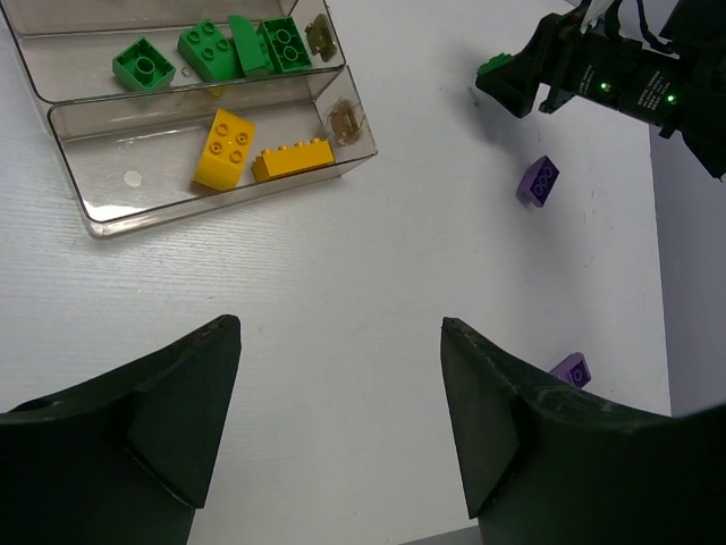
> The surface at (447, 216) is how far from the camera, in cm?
The surface at (447, 216) has a depth from the camera of 49.7 cm.
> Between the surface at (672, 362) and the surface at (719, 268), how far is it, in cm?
The surface at (672, 362) lies at a distance from the surface at (719, 268) of about 16.6 cm.
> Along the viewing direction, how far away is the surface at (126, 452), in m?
The range from the camera to the surface at (126, 452) is 0.078 m.
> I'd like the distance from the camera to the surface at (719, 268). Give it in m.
The camera is separated from the surface at (719, 268) by 0.685 m.
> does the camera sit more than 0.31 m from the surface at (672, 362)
Yes
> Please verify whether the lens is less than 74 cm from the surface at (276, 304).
Yes
